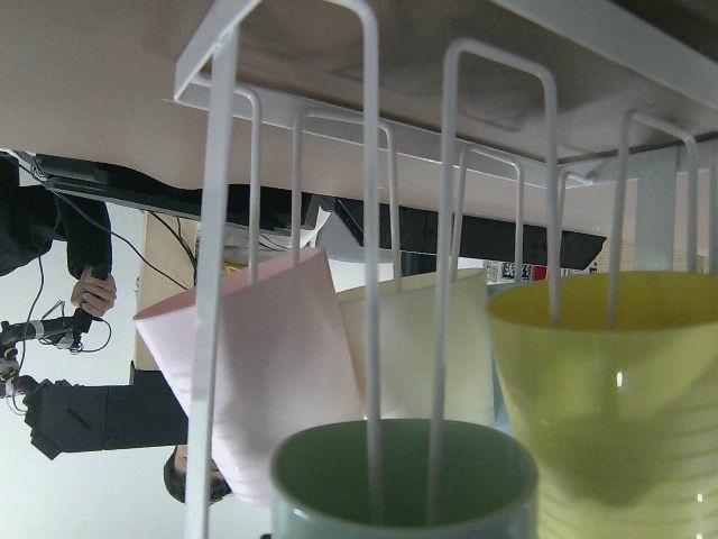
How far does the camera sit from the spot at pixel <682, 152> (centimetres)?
25.7 centimetres.
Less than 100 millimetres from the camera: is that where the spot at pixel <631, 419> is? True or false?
False.
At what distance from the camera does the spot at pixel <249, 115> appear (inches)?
8.4 inches.
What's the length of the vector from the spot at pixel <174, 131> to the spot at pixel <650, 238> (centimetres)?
26.6 centimetres.
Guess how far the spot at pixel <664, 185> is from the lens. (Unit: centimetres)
26.0 centimetres.
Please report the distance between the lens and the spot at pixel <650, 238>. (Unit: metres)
0.263 metres.
